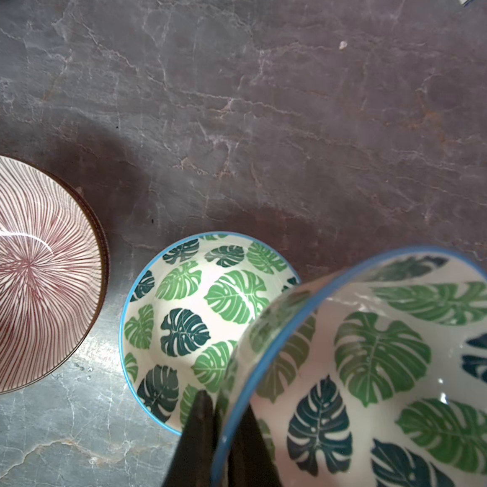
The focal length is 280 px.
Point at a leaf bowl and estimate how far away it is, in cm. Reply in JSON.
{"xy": [207, 285], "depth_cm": 21.5}
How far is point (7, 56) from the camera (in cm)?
20.4
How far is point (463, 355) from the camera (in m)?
0.113
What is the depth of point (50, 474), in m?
0.219
